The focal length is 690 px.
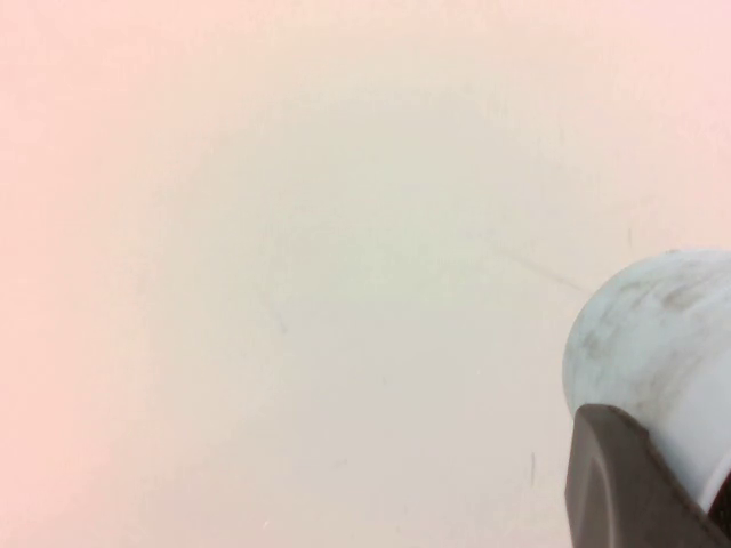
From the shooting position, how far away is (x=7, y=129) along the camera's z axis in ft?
1.118

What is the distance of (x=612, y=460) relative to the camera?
0.097m

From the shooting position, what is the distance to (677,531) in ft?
0.256

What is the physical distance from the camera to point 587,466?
0.111 metres

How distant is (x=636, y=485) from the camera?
0.088 meters

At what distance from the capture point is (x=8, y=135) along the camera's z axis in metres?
0.341
